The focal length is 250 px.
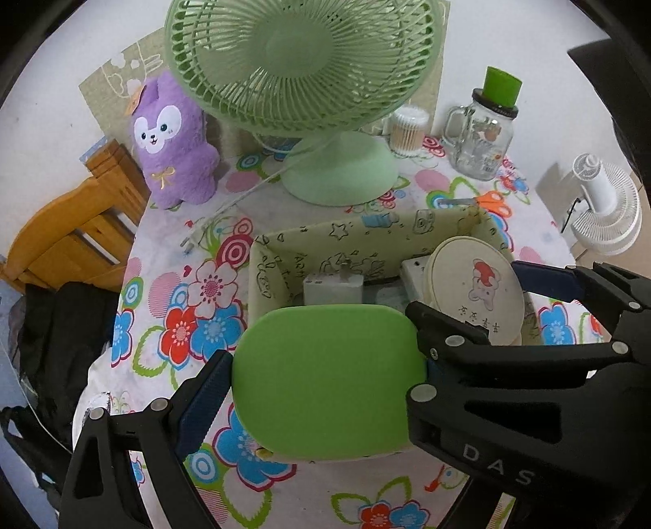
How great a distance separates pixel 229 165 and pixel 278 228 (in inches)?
7.66

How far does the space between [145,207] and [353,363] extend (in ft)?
1.619

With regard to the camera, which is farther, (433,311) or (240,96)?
(240,96)

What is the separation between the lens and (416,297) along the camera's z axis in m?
0.194

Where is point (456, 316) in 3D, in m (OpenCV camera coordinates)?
(0.068, 0.017, 0.120)

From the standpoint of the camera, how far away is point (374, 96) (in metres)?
0.155

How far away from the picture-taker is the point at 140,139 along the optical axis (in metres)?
0.238

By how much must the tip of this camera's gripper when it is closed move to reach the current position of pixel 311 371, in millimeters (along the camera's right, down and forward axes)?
(-7, 3, -26)

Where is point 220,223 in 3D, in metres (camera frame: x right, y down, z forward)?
(-0.150, -0.085, 0.318)

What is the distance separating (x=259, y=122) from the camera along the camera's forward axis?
186 millimetres

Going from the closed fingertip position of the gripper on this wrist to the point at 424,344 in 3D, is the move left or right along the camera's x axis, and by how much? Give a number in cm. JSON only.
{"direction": "right", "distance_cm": 3.9}

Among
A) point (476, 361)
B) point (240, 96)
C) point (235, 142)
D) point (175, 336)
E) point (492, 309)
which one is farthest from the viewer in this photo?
point (235, 142)

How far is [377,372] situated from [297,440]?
0.157 feet

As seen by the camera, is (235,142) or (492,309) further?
(235,142)

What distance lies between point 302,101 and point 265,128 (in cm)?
6.0

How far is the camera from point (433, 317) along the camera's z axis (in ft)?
0.332

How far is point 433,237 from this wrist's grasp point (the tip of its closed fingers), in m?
0.129

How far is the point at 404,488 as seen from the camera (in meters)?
0.167

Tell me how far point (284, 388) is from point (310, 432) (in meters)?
0.024

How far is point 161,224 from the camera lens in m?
0.335

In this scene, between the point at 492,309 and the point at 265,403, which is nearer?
the point at 265,403

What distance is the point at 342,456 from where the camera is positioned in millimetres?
94

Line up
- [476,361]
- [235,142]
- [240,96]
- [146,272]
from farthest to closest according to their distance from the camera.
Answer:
[235,142]
[146,272]
[240,96]
[476,361]

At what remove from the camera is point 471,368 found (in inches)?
2.59

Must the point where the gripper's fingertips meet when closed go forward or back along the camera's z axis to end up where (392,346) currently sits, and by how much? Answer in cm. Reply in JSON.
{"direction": "back", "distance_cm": 2.3}

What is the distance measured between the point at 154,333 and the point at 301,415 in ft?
0.841

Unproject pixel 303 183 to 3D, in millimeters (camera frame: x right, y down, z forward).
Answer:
(-33, -138, 322)
